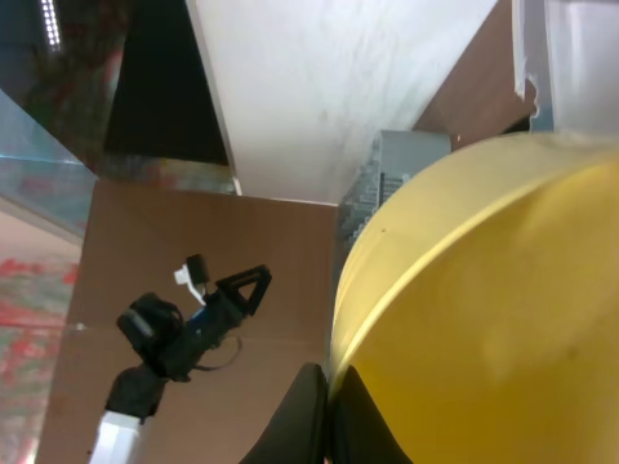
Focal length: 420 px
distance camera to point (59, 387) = 41.1 in
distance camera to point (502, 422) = 5.3 in
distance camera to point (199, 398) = 42.0 in
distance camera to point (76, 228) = 51.6 in
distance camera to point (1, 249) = 58.8 in
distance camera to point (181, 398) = 41.8 in
